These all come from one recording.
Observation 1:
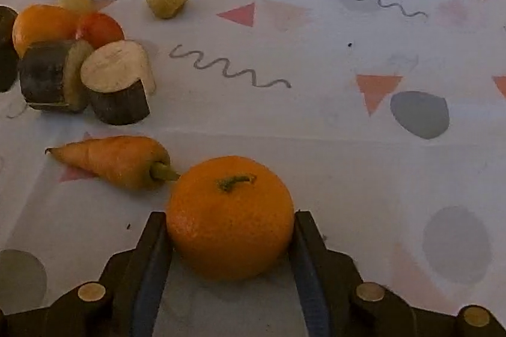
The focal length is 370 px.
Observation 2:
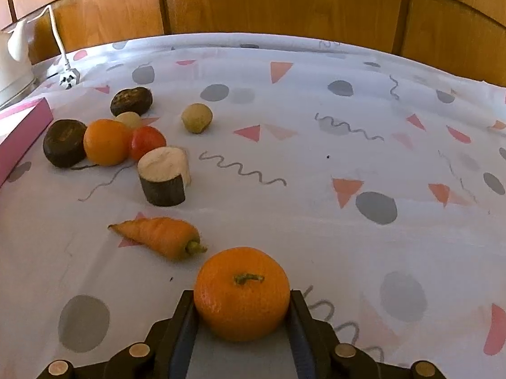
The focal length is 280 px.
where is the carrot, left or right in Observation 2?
Left.
